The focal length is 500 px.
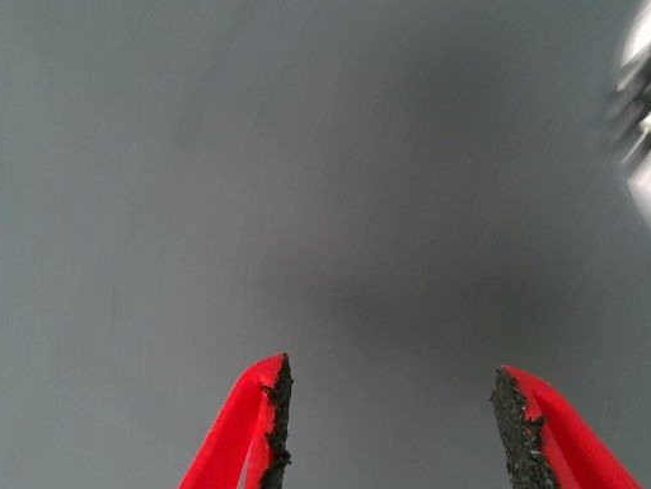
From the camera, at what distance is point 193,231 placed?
16.9 centimetres

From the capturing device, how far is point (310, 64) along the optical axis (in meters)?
0.154

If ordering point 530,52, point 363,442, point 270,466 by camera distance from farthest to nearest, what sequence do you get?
1. point 363,442
2. point 530,52
3. point 270,466

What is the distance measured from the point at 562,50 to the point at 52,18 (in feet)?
0.515

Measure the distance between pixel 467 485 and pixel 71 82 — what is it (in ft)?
0.645

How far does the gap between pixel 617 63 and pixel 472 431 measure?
129mm

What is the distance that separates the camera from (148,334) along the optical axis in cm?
17.9

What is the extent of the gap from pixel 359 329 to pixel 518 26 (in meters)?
0.108

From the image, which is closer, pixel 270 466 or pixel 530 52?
pixel 270 466

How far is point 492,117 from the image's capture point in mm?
152

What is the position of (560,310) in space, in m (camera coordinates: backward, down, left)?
(-0.162, 0.022, -0.079)

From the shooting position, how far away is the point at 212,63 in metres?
0.157

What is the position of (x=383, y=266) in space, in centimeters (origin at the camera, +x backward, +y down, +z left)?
(-16.5, 0.8, -1.9)

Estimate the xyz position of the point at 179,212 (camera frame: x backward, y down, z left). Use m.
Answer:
(-0.168, -0.011, 0.049)

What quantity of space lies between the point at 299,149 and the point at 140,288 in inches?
2.93

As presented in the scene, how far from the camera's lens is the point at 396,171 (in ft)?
0.520

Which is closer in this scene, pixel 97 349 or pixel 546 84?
pixel 546 84

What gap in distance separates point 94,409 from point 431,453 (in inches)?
5.03

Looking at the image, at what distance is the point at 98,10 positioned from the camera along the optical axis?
0.157m

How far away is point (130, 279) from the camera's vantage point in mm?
175

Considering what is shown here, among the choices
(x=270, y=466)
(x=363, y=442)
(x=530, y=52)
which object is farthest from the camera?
(x=363, y=442)

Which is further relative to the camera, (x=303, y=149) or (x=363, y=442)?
(x=363, y=442)

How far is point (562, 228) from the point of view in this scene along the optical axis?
156 mm
